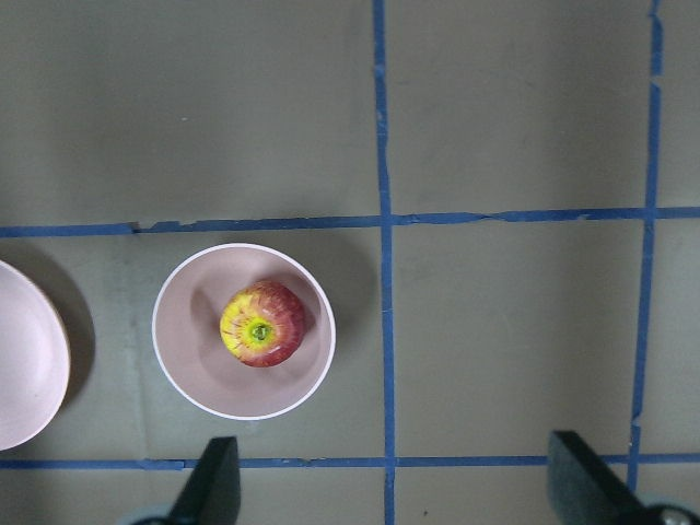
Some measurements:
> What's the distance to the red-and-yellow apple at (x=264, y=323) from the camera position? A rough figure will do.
16 inches
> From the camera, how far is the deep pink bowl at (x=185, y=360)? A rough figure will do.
17 inches
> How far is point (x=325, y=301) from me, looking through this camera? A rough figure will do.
16 inches
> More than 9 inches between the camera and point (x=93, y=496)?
Yes
